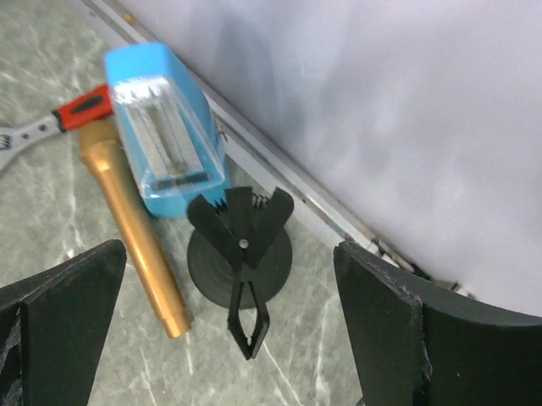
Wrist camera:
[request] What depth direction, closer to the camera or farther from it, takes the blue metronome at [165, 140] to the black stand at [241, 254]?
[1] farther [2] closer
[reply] 2
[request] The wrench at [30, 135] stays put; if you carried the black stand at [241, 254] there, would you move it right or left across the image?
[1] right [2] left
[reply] 2
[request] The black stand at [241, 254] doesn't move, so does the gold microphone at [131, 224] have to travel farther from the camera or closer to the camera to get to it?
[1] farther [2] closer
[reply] 2
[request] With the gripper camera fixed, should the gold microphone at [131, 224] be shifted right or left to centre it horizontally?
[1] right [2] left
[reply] 1
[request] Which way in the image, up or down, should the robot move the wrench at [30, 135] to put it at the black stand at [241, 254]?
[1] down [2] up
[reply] 1
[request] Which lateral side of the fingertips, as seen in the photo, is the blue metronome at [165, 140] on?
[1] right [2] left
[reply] 2
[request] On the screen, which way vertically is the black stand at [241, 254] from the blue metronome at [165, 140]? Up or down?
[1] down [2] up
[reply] 1
